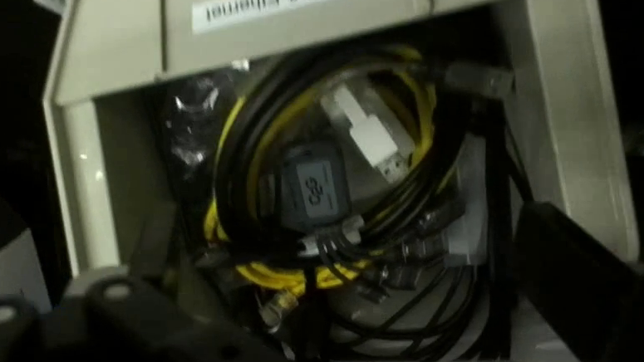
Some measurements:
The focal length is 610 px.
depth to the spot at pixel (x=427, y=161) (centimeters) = 31.1
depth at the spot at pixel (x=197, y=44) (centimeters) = 23.6
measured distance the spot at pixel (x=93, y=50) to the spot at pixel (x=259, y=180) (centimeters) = 10.3
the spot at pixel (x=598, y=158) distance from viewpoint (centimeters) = 22.6
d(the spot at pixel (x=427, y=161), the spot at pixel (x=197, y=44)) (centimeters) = 13.3
